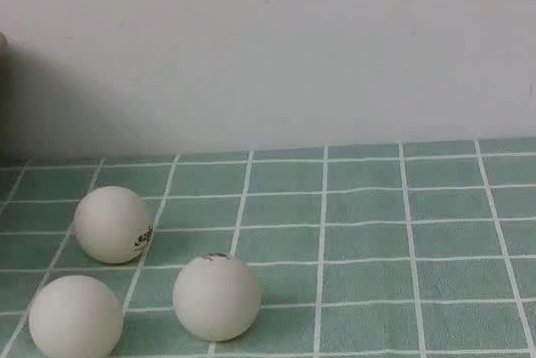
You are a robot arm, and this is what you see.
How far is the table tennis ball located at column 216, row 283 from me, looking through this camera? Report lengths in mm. approximately 404 millimeters
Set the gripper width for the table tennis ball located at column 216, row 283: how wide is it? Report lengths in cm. approximately 3.9 centimeters
